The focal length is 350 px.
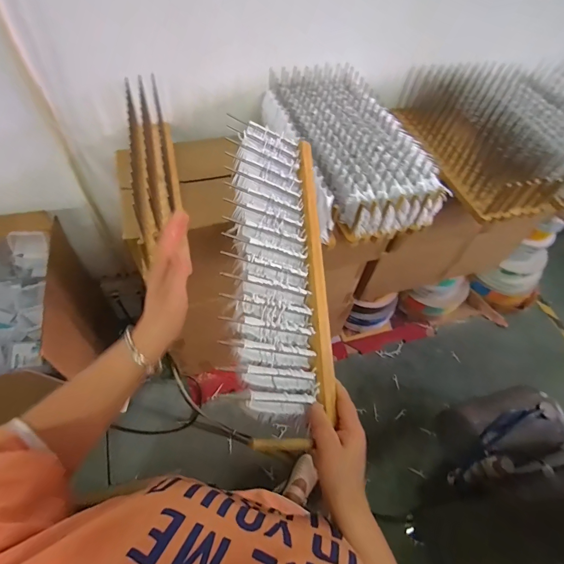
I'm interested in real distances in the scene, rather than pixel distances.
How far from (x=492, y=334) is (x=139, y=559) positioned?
182.4cm

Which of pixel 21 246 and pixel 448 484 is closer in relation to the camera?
pixel 21 246

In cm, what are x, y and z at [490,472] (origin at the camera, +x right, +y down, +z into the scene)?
(57.7, 52.6, 96.8)

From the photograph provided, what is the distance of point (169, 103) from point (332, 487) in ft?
2.96

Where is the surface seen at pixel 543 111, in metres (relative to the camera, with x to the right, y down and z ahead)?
(0.725, -0.472, 0.970)

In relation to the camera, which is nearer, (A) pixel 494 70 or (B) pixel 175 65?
(B) pixel 175 65

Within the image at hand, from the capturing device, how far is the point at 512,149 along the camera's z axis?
0.82 m

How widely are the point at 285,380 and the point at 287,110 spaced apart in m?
0.68

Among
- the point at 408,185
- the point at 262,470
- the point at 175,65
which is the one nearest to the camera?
the point at 408,185

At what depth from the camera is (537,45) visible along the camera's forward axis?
4.301 feet

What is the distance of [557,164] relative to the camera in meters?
0.88

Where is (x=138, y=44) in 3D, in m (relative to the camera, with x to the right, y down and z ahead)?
(-0.322, -0.533, 0.786)

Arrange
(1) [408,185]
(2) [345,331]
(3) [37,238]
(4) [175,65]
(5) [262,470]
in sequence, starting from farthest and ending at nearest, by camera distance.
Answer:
(2) [345,331], (5) [262,470], (3) [37,238], (4) [175,65], (1) [408,185]

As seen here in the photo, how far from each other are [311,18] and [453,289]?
122.1 centimetres

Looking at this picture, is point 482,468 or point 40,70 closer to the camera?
point 40,70

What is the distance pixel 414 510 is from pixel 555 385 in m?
0.91

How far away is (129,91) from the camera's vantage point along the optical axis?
0.80 m

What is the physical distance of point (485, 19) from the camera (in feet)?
4.46

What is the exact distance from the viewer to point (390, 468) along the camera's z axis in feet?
4.38

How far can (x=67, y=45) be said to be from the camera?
73.8 centimetres

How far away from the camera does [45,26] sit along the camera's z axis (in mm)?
703

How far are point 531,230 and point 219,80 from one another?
49.90 inches

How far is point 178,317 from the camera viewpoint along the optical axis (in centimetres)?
39.4
